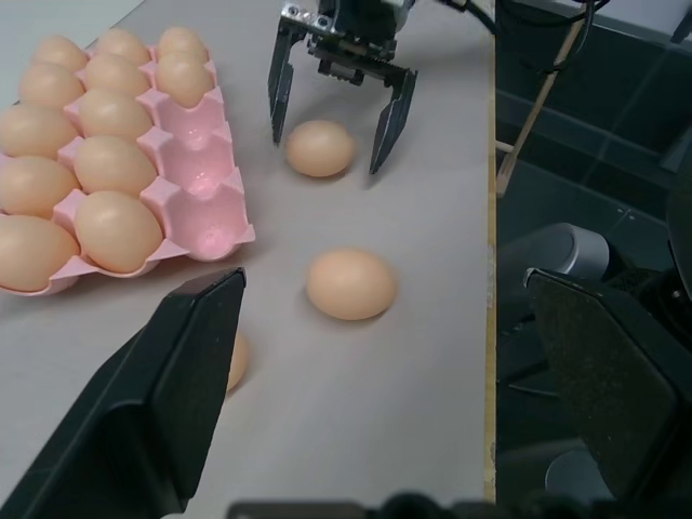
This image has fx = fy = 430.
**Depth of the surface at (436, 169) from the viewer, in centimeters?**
Approx. 31.8 cm

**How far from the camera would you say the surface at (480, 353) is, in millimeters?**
Approx. 226 mm

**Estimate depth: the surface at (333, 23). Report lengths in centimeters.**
Approx. 26.8 cm

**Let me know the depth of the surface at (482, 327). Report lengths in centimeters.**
Approx. 23.6 cm

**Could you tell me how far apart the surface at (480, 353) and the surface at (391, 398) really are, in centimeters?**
Approx. 5.6 cm

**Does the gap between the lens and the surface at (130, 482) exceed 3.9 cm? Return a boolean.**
True

